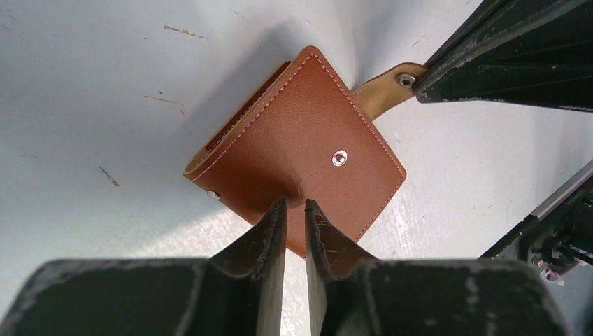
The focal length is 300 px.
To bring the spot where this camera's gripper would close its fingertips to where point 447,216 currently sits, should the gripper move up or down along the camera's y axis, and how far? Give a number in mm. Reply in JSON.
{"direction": "down", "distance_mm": 22}

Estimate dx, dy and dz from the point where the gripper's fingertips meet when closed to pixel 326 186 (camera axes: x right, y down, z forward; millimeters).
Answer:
(17, -9, 9)

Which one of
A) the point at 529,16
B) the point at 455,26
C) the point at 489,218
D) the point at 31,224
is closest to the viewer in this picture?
the point at 529,16

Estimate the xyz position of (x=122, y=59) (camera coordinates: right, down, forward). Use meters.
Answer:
(-0.068, -0.042, 0.114)

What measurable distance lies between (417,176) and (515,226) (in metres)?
0.190

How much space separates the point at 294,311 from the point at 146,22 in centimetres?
18.2

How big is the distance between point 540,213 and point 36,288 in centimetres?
42.1

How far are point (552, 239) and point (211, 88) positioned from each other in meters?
0.409

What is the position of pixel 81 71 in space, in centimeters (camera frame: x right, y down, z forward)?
(-8.0, -3.6, 11.0)

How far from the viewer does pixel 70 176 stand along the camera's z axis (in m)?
0.118

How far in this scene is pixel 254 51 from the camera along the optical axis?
136 millimetres

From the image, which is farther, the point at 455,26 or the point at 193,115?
the point at 455,26

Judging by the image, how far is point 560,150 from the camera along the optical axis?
311 mm

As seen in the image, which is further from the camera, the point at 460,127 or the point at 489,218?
the point at 489,218

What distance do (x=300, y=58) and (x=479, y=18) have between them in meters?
0.071

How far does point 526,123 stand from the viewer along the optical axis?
264 millimetres

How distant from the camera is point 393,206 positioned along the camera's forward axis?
0.702 ft

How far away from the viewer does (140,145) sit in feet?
0.414

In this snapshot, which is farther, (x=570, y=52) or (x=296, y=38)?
(x=296, y=38)

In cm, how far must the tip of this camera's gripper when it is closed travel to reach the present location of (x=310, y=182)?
1.4

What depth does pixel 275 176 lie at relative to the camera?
143 mm

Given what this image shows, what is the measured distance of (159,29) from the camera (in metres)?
0.117

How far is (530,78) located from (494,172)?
0.169 metres

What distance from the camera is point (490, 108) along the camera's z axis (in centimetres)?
23.2

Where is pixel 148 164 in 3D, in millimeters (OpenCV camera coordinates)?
(-65, -2, 130)

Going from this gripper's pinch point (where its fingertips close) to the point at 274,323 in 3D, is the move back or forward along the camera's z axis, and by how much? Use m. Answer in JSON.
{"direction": "back", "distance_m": 0.071}

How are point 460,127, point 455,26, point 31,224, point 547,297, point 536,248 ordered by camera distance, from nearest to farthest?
1. point 547,297
2. point 31,224
3. point 455,26
4. point 460,127
5. point 536,248
